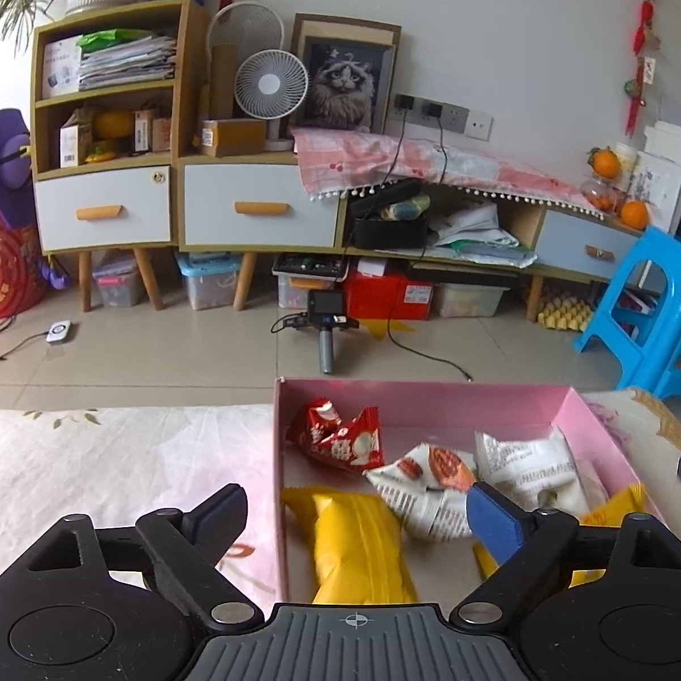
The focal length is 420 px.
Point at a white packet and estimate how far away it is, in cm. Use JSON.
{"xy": [535, 472], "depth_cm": 24.5}
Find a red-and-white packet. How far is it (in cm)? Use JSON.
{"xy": [350, 446], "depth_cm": 26.3}
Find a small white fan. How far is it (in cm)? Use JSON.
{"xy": [271, 81], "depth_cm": 77.6}
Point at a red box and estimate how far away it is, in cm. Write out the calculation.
Location: (391, 296)
Edges: (385, 319), (389, 272)
Apparent size = sqrt((389 - 385)^2 + (319 - 272)^2) = 47 px
Real size ≈ 12.5 cm
Depth = focal length * real size / apparent size = 420 * 12.5 / 47 = 111.7 cm
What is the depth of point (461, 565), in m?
0.233
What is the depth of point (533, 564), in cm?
7.3
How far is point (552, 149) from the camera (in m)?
1.093
